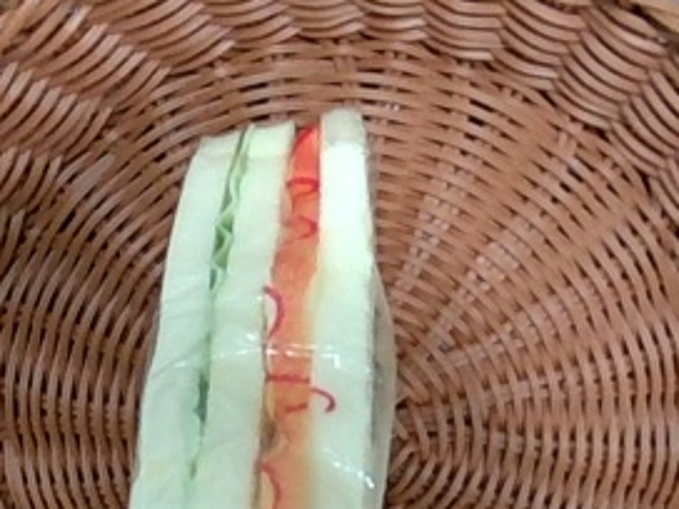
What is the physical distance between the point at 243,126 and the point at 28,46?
6.4 cm

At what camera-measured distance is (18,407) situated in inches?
11.51

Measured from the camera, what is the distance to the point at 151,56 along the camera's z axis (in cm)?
27.0

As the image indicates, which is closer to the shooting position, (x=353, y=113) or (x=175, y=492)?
(x=175, y=492)

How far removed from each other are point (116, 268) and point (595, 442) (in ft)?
0.490

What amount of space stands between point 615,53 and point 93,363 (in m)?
0.168

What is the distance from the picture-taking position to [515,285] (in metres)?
0.278

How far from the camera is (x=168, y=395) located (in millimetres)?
209

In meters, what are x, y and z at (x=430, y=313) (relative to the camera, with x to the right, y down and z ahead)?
(0.026, 0.017, 0.279)

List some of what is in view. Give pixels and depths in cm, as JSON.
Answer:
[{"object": "sandwich", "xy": [260, 442], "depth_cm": 19.8}, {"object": "basket", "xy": [665, 382], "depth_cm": 28.1}]

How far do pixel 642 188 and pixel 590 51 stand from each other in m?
0.047

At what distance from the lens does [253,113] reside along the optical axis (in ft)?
0.920

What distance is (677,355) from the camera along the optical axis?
280mm

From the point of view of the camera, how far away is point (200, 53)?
0.276 meters

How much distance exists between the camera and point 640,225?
10.95 inches

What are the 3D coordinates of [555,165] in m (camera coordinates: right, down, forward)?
(0.060, -0.024, 0.278)

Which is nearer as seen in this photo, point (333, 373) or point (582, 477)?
point (333, 373)

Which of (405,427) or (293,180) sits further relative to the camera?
(405,427)
